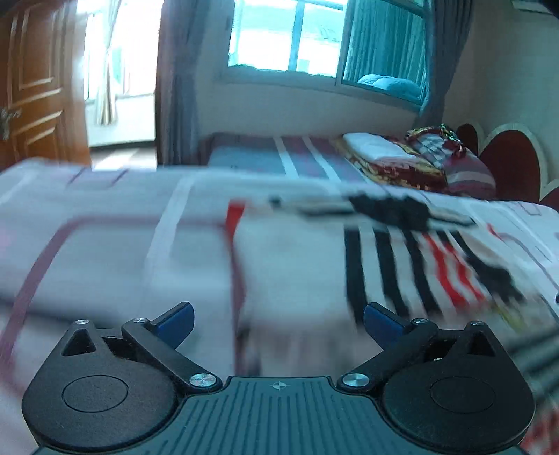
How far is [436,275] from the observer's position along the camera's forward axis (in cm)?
25.1

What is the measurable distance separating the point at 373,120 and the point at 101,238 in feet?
6.749

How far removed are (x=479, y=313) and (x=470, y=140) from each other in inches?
87.48

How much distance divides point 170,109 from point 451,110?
2.247 metres

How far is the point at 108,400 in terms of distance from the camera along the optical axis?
4.7 centimetres

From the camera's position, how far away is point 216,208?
0.316m

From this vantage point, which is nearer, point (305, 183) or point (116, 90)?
point (305, 183)

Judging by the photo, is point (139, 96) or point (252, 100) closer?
point (252, 100)

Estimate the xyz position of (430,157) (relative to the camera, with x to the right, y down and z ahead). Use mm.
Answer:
(994, -577, 1456)

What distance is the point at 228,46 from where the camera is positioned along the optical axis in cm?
135.2

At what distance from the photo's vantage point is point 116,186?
33.0cm

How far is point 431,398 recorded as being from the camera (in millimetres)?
51

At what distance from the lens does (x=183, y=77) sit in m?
1.312

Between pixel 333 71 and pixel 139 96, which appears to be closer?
pixel 333 71

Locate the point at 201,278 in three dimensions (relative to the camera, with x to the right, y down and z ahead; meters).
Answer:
(-0.071, 0.030, 0.222)

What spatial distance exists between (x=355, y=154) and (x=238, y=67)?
3.259ft

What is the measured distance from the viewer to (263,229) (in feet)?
0.930
